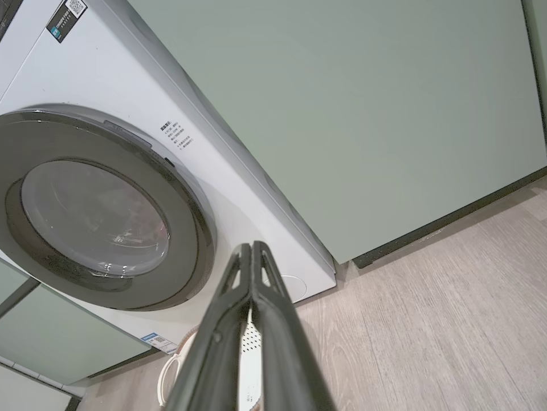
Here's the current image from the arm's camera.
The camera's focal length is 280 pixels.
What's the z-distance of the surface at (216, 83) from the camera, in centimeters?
~39.7 cm
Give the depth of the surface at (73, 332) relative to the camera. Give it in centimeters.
~78.5 cm
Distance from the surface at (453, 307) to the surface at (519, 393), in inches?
~6.0 in
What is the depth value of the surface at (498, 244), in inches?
~21.9 in
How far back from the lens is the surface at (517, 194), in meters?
~0.603 m
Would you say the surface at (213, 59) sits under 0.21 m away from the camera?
nope
